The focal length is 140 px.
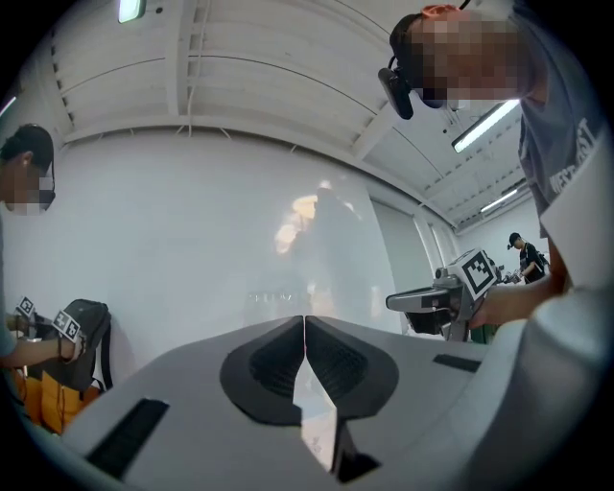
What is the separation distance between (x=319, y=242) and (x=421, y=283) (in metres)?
1.775

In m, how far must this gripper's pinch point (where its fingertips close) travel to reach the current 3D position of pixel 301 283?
0.797

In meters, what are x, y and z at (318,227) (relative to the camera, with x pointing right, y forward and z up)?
(0.087, 1.112, 0.135)

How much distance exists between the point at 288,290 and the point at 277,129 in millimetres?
1389

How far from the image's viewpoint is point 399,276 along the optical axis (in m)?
1.537

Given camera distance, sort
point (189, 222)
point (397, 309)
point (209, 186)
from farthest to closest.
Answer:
point (209, 186) > point (189, 222) > point (397, 309)

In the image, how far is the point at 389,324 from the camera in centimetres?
103.1

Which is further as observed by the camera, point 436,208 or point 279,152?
point 436,208

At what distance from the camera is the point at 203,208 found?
80.7 cm

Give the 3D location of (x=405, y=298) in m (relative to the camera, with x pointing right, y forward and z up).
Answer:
(0.169, 0.212, -0.092)

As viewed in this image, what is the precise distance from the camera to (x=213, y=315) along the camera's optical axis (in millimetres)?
624

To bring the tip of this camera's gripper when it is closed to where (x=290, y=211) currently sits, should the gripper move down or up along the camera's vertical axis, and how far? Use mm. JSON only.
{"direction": "up", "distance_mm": 307}

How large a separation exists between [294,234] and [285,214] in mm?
170

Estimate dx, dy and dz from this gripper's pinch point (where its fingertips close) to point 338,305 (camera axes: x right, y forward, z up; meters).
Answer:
(0.203, 0.810, -0.353)

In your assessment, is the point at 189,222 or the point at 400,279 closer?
the point at 189,222

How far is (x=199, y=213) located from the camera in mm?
783

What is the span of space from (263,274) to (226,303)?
0.838ft

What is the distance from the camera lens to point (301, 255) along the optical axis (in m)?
0.960

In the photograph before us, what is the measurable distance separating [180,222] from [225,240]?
314 millimetres

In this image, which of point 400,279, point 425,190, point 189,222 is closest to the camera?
point 189,222

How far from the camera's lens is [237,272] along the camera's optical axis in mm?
758

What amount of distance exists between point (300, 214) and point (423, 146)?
79.44 inches

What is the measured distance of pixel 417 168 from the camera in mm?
1813

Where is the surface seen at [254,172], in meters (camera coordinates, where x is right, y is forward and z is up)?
(-0.429, 1.082, 0.603)

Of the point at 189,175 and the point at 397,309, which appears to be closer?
the point at 397,309

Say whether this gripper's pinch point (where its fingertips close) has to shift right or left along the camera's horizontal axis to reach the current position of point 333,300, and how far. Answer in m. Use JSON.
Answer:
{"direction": "right", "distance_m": 0.169}

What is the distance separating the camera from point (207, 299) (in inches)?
25.28
